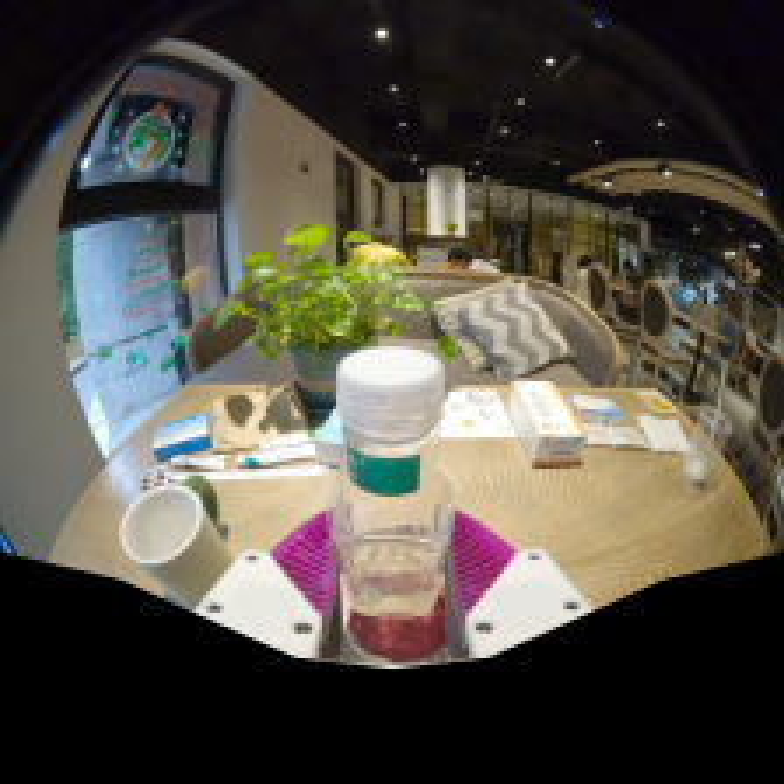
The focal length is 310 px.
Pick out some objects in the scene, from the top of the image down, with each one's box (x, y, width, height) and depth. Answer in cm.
1. green potted plant: [214, 224, 220, 189]; 39.7 cm
2. wooden chair: [588, 262, 49, 81]; 229.0 cm
3. gray chevron pillow: [458, 287, 116, 91]; 114.4 cm
4. wooden chair: [186, 287, 80, 87]; 112.1 cm
5. orange and white box: [508, 382, 80, 84]; 37.5 cm
6. white paper sheet: [441, 392, 77, 46]; 48.4 cm
7. blue and white box: [570, 396, 53, 31]; 44.4 cm
8. blue and white box: [315, 410, 28, 59]; 36.8 cm
9. blue and white box: [154, 413, 60, 49]; 37.0 cm
10. white cup: [119, 486, 112, 123]; 19.5 cm

